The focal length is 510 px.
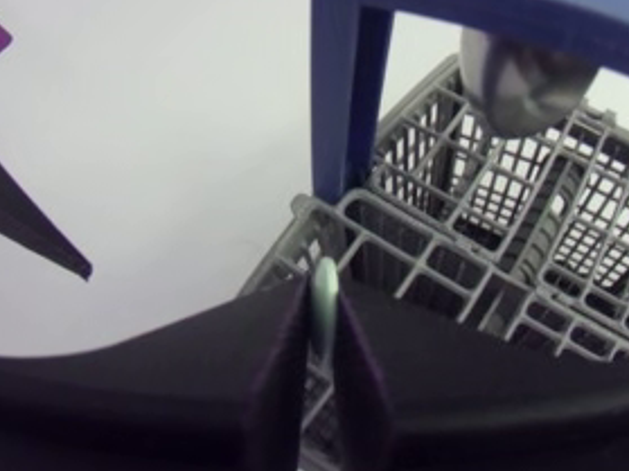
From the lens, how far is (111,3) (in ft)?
1.39

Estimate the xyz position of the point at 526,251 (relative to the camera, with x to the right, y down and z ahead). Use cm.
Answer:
(6.2, 0.6, 14.2)

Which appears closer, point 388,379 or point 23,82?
point 388,379

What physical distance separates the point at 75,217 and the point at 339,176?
0.24m

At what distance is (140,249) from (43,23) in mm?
297

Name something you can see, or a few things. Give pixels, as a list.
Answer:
- thin cutlery handle (323, 309)

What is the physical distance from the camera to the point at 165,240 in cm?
29.5

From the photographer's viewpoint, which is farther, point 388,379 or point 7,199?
point 7,199

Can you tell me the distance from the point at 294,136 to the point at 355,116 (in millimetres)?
214

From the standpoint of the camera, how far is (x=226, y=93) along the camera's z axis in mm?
346

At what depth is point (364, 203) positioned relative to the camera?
14.6 cm

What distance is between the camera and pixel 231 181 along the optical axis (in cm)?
31.0

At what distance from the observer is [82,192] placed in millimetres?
318

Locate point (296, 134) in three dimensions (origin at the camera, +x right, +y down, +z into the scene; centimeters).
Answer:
(-1.2, -6.4, 32.2)

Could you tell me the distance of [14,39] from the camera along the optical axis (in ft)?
1.37

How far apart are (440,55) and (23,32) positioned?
398mm

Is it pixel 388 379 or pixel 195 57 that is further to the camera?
pixel 195 57

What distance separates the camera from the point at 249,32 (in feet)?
1.23
